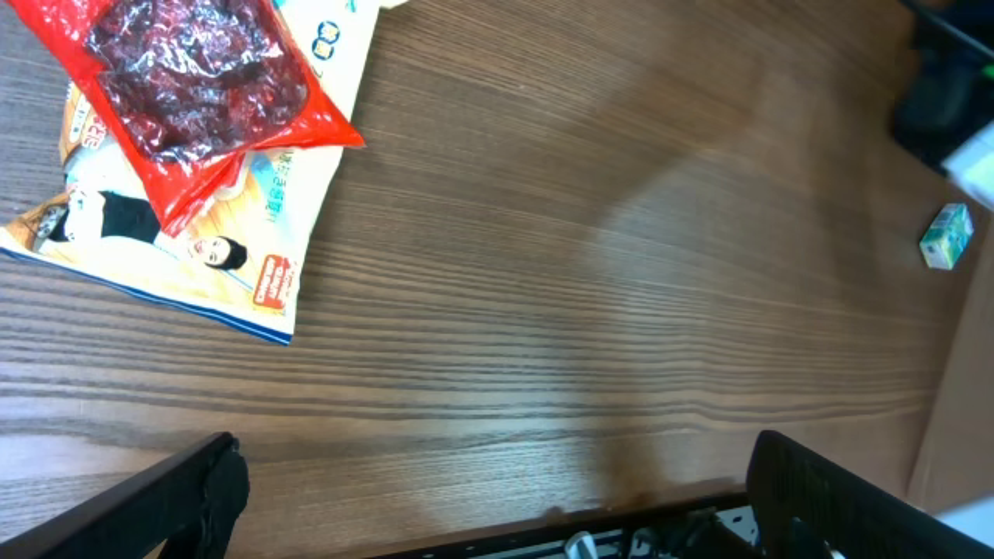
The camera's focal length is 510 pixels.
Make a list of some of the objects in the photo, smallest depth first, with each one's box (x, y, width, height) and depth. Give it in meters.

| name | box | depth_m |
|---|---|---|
| red plastic snack package | [8, 0, 355, 234] | 0.222 |
| white snack bag | [0, 0, 381, 345] | 0.254 |
| black object | [891, 0, 103, 175] | 0.343 |
| small green box | [919, 203, 55, 67] | 0.642 |

